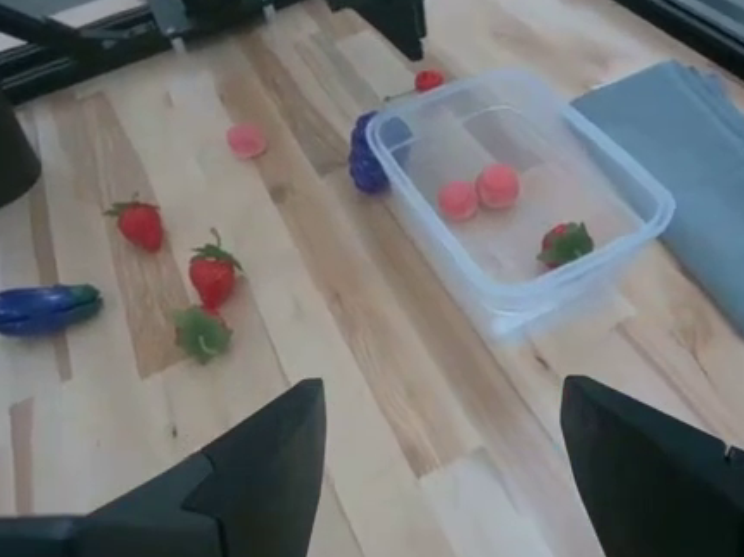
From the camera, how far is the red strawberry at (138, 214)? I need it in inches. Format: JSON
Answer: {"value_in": 16.8}
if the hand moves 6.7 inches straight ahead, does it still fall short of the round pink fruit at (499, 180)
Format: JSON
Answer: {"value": true}
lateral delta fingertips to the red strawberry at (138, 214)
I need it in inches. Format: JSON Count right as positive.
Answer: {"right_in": -8.1}
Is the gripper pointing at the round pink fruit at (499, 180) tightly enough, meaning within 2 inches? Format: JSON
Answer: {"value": false}
